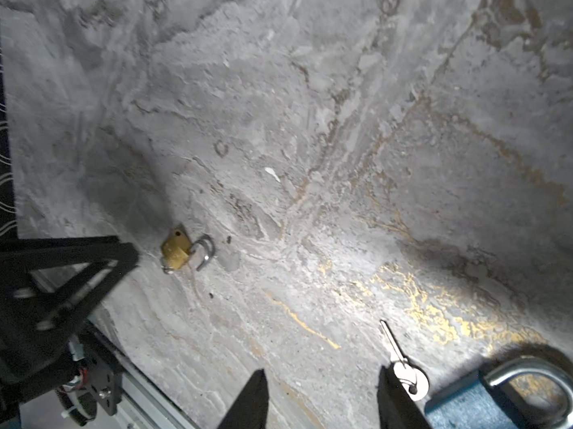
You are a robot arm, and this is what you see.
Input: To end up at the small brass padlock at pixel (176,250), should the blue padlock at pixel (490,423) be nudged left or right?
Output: left
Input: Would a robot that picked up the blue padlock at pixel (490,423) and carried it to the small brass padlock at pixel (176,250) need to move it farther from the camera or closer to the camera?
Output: farther
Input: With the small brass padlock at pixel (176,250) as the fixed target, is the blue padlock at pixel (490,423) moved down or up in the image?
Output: up
